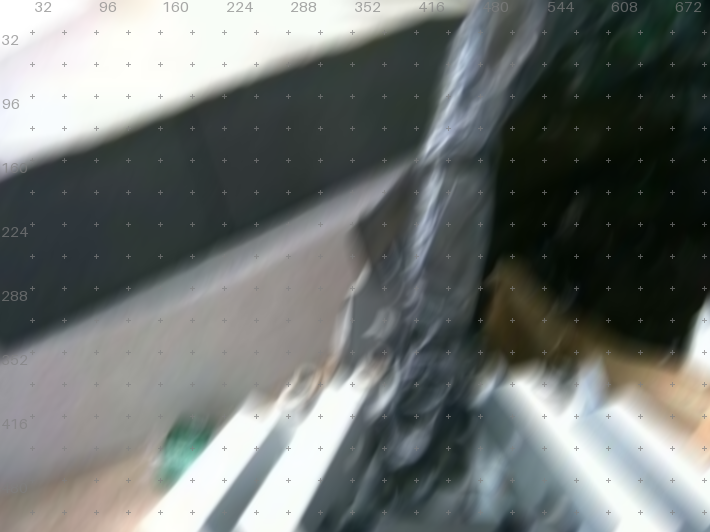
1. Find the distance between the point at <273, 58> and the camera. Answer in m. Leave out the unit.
0.343
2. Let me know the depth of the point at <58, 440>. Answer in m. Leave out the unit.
0.457
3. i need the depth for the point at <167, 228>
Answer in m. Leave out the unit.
0.391
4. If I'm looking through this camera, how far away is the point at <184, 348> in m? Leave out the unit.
0.437
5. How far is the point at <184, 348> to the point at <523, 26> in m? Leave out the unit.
0.436
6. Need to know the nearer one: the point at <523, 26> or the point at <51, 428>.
point at <523, 26>
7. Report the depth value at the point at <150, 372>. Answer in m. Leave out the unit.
0.440
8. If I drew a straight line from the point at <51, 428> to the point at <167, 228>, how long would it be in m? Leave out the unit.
0.253
